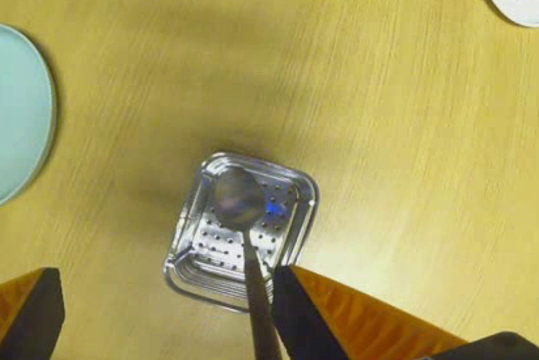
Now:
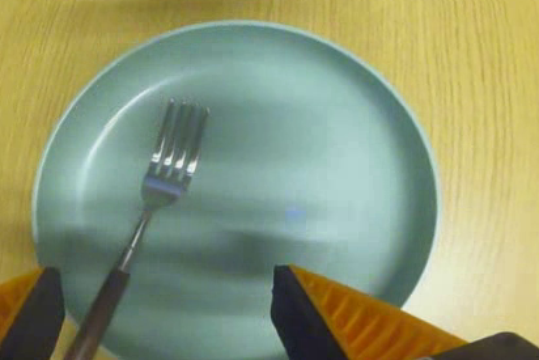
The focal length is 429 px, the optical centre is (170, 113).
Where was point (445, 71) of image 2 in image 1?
[106, 66]
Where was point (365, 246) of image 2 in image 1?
[22, 153]
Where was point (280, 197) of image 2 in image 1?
out of view
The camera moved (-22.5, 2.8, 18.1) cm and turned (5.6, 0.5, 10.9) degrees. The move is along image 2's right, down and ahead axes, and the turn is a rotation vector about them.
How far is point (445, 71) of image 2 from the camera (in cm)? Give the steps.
In image 1: (106, 66)
Lens distortion: too large to triangulate
Depth ≈ 20.9 cm
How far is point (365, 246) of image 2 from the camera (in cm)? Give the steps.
In image 1: (22, 153)
Lens distortion: too large to triangulate
Depth ≈ 19.0 cm
